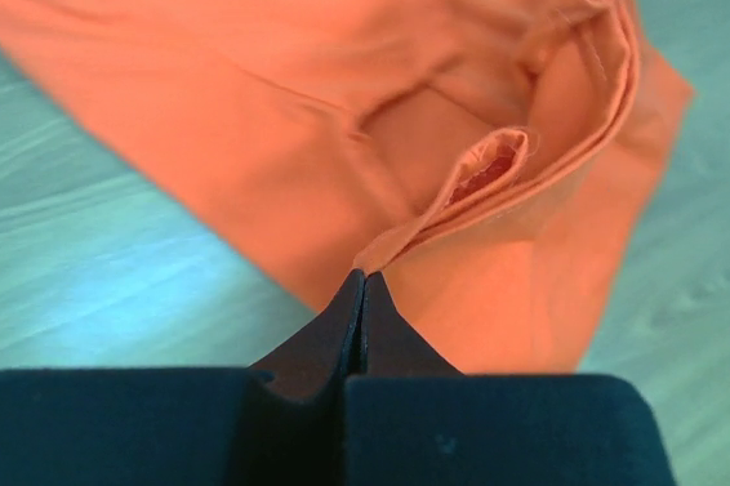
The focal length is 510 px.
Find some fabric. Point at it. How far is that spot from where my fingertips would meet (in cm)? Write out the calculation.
Where the fingertips would meet: pixel (367, 275), depth ≈ 14.9 cm
Fabric: pixel (345, 77), depth ≈ 26.9 cm
Forward = object depth − fingertip depth = 26.9 − 14.9 = 12.0 cm
Right of the fingertips ≈ -1.7 cm
Down from the fingertips ≈ -9.2 cm
Total distance = √(forward² + right² + down²) = √(12.0² + (-1.7)² + (-9.2)²) = 15.2 cm
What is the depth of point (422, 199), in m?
0.27
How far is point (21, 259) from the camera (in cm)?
23.1
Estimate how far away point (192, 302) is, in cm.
24.7
